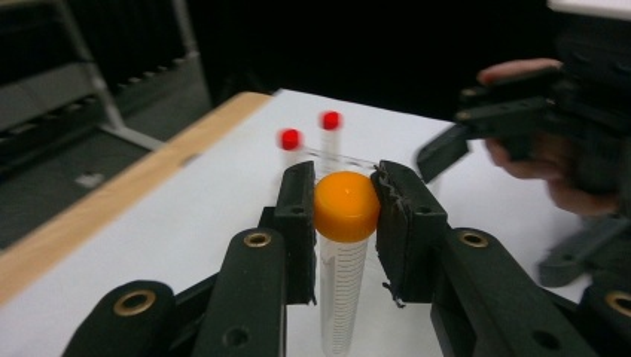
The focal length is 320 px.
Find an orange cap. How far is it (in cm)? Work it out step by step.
Location: (344, 197)
Opposite edges: (346, 171), (346, 241)
Span in the image = 241 − 171 = 70 px
Actual span ≈ 2.0 cm
Depth = focal length × actual span / span in the image = 320 × 2.0 / 70 = 9.1 cm
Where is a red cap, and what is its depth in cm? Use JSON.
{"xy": [332, 118], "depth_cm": 31.3}
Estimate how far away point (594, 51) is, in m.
0.17
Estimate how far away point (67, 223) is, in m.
0.41
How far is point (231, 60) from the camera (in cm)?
144.9
